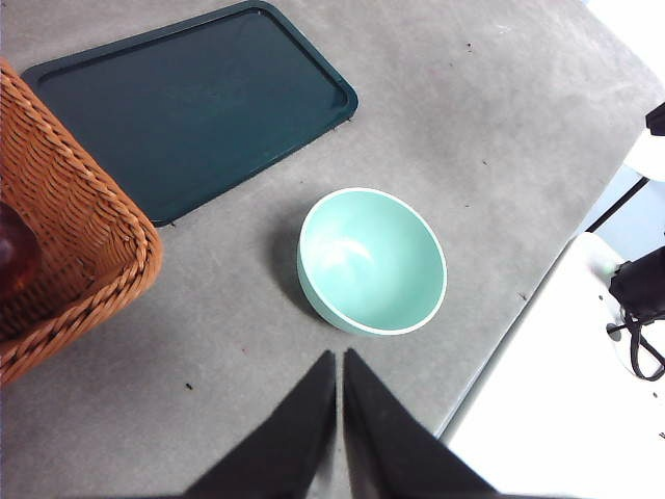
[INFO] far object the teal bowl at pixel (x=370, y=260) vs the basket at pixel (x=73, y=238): teal bowl
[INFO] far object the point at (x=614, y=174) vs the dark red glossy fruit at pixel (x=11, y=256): point at (x=614, y=174)
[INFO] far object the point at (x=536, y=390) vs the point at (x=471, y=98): point at (x=471, y=98)
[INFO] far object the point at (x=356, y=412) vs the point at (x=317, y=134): point at (x=317, y=134)
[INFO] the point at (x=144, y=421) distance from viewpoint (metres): 0.295
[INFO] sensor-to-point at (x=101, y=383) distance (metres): 0.295
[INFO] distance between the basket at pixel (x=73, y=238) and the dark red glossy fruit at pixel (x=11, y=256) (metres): 0.059
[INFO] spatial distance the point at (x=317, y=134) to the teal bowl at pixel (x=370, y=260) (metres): 0.135
